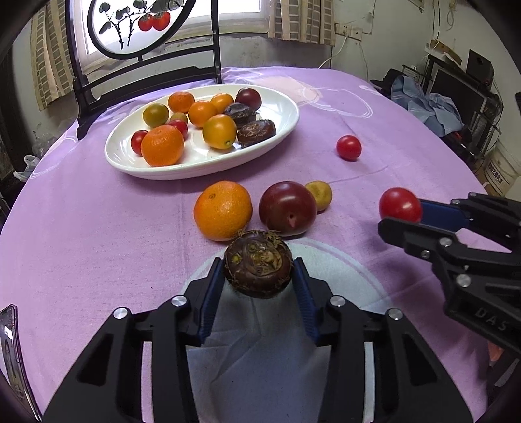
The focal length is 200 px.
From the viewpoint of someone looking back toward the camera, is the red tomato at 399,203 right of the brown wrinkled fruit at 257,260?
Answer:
No
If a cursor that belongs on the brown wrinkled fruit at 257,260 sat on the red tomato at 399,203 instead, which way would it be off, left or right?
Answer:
Right
